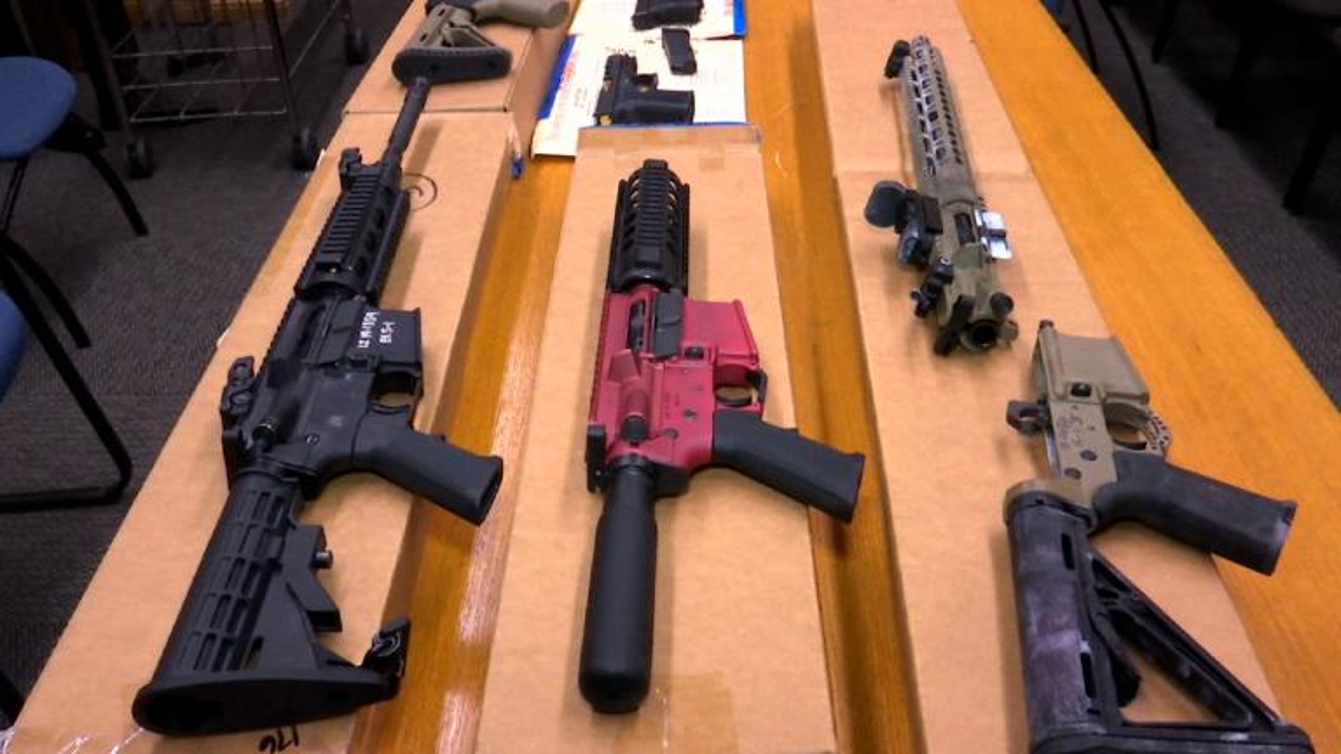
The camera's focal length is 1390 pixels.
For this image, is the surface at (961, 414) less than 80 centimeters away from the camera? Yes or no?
No.
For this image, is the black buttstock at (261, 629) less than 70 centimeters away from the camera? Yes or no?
No.
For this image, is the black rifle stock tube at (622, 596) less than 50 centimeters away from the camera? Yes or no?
No.
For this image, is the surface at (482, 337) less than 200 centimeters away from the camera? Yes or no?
Yes.
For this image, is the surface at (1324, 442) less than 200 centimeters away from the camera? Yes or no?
Yes.
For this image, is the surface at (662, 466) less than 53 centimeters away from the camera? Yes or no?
No.
